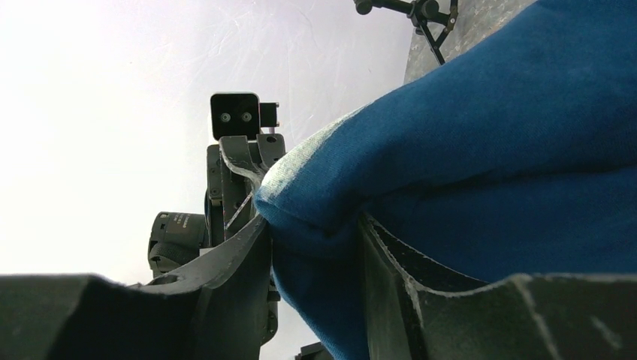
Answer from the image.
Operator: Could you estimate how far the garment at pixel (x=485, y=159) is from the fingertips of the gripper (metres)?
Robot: 0.077
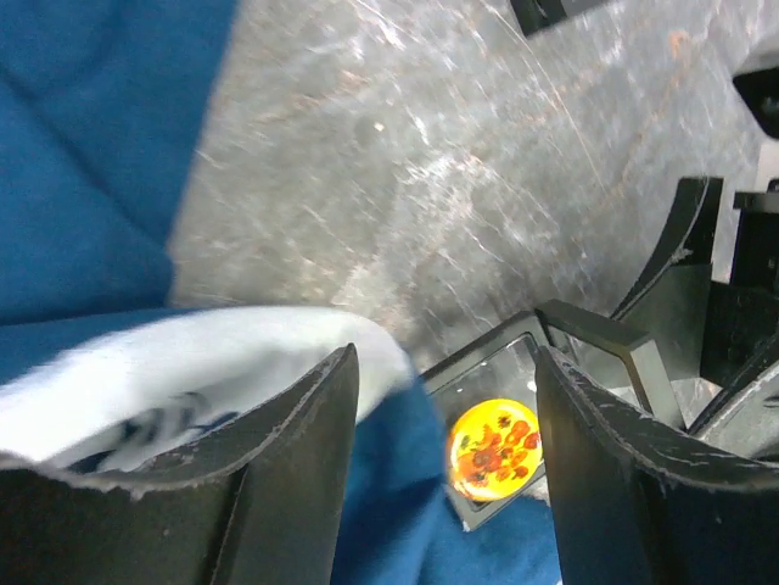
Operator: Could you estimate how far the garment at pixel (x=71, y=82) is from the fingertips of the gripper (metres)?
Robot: 0.148
